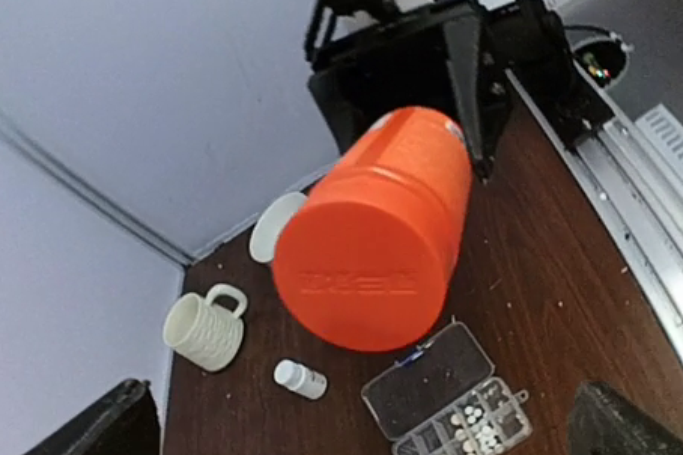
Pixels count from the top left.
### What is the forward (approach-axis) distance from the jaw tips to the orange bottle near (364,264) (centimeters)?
roughly 5 centimeters

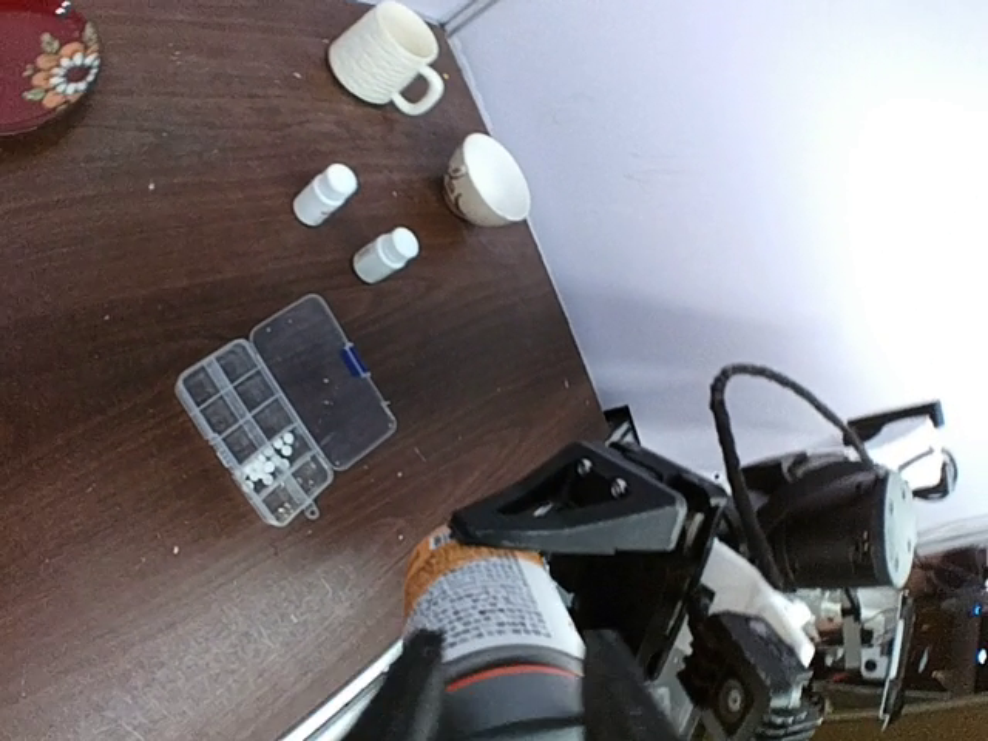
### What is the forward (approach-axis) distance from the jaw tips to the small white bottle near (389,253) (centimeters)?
roughly 38 centimeters

